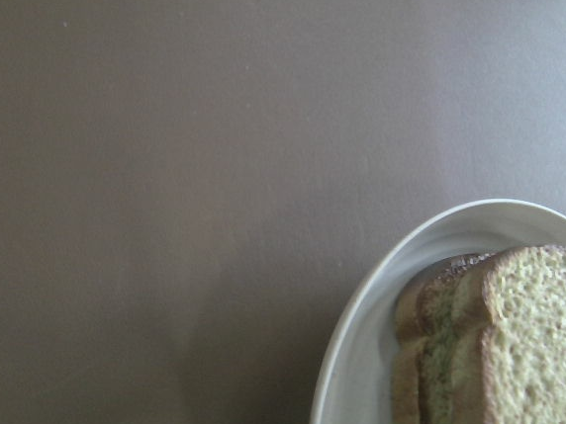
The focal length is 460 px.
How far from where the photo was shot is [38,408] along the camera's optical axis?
0.143m

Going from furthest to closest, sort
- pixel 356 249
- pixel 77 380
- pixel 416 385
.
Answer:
pixel 356 249 → pixel 416 385 → pixel 77 380

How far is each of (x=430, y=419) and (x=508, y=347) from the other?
0.122ft

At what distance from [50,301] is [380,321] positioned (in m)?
0.120

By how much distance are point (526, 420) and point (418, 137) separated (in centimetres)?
12.3

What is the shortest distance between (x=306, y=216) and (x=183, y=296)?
0.190 feet

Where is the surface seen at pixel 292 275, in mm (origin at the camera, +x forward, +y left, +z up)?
(181, -4, -25)

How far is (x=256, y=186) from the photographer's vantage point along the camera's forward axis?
0.182 metres

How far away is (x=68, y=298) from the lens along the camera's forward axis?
152 mm

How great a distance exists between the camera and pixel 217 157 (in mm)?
178

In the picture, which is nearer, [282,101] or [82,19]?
[82,19]

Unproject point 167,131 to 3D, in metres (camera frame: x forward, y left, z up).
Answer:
(0.173, 0.043, 0.030)

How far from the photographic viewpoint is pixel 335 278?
18.7cm

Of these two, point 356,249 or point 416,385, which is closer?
point 416,385

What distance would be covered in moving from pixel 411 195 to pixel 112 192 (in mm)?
127

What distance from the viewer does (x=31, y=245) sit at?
0.150 metres

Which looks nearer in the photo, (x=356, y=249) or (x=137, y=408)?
(x=137, y=408)

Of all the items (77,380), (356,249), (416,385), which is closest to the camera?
(77,380)

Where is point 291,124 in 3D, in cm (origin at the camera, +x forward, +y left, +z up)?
(19.3, -0.4, 3.7)

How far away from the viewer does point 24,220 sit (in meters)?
0.151

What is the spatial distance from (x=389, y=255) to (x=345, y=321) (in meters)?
0.030

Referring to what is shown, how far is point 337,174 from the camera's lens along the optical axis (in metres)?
0.196

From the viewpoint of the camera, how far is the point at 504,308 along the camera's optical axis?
0.516ft
